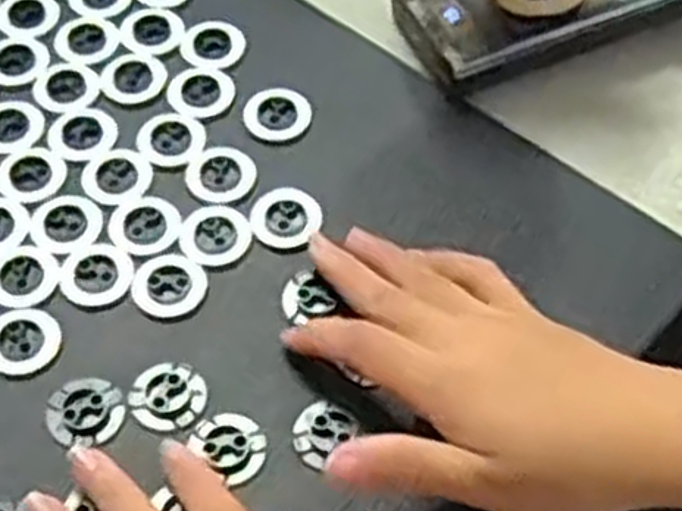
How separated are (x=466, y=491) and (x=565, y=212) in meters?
0.16

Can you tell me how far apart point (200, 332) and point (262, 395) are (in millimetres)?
36

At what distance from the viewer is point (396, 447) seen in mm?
356

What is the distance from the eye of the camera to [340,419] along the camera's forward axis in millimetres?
401

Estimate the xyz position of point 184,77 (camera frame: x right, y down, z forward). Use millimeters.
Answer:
(-68, -76, 499)

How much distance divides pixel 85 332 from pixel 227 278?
0.189 feet

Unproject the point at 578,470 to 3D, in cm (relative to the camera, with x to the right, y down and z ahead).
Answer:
(7.6, 6.9, 34.9)

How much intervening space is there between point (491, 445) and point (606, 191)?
0.16 m

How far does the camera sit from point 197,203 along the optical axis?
45.8cm

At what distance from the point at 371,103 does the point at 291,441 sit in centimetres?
16.5

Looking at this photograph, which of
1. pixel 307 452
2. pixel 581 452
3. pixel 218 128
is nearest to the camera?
pixel 581 452

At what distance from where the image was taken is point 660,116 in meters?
0.49

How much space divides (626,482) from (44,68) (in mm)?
308

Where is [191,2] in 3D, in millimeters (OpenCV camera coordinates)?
(-68, -114, 527)

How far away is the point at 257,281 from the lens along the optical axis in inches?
17.21

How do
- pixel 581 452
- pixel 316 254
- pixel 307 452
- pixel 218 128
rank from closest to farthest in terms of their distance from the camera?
pixel 581 452, pixel 307 452, pixel 316 254, pixel 218 128

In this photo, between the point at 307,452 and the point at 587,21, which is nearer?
the point at 307,452

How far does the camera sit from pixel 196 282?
43.6cm

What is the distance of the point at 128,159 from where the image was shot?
0.47 meters

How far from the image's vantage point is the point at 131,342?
16.53 inches

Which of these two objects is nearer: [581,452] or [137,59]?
[581,452]

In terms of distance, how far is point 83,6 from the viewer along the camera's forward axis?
524 millimetres

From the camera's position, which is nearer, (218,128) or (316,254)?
(316,254)
